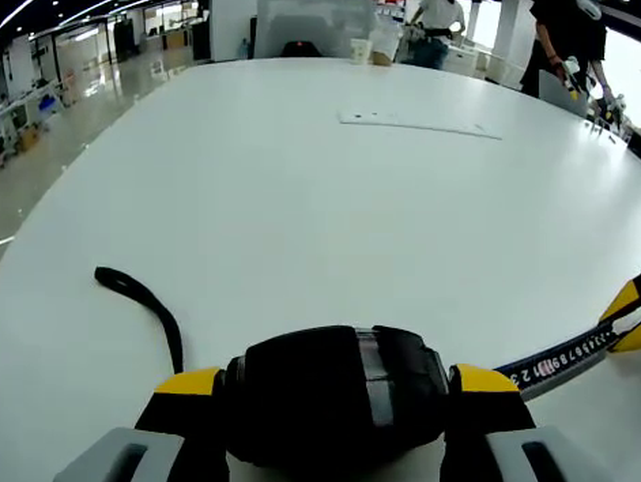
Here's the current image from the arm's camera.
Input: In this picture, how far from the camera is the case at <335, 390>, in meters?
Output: Depth: 0.070 m.
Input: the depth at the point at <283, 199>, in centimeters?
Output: About 26.8 cm.
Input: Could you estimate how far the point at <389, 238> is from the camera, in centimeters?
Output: Roughly 23.5 cm.
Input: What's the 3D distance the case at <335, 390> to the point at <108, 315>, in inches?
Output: I'd say 7.7 in.
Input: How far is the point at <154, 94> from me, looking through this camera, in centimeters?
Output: It's about 58.2 cm away.
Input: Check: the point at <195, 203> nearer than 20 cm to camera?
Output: Nope
